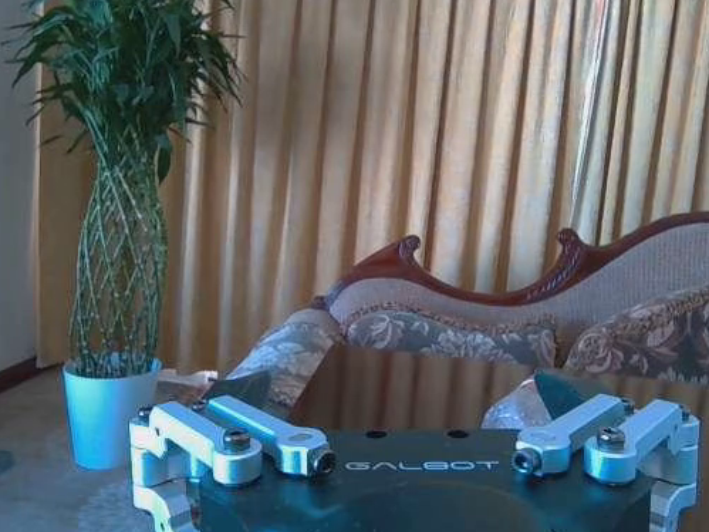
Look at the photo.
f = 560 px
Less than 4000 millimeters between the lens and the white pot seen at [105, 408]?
yes
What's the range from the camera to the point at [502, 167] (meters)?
2.476
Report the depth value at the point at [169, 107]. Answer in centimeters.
192.5
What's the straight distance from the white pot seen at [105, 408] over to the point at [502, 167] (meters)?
1.855
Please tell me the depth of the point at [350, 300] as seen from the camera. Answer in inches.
79.3
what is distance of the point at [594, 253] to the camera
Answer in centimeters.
199.0
